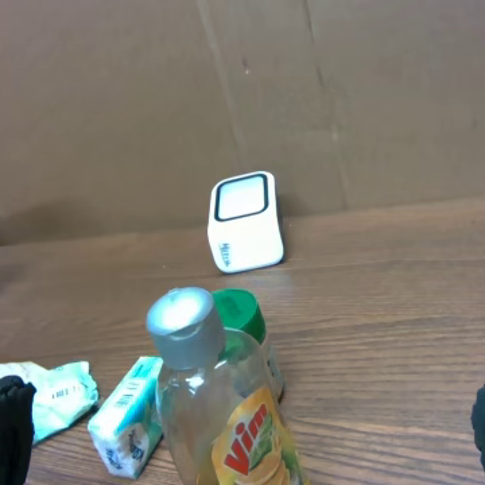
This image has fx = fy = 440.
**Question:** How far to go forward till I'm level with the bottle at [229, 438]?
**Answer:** 0.070 meters

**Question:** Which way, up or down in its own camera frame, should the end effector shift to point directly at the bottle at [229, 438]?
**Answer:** down

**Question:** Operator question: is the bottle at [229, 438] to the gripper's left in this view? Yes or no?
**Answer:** yes

